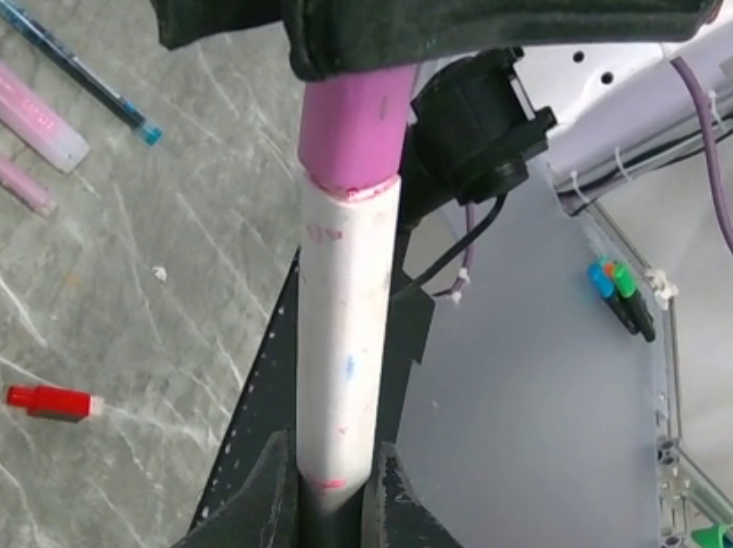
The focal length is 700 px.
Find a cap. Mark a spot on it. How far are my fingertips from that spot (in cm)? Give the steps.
Where the fingertips would meet: pixel (344, 454), depth ≈ 14.9 cm
Cap: pixel (357, 121), depth ≈ 7.4 cm
Forward = object depth − fingertip depth = 7.4 − 14.9 = -7.5 cm
Right of the fingertips ≈ 0.4 cm
Down from the fingertips ≈ -4.4 cm
Straight-line distance = √(forward² + right² + down²) = √((-7.5)² + 0.4² + (-4.4)²) = 8.7 cm
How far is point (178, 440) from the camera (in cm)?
36.2
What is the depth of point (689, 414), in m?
1.27
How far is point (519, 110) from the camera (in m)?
0.44
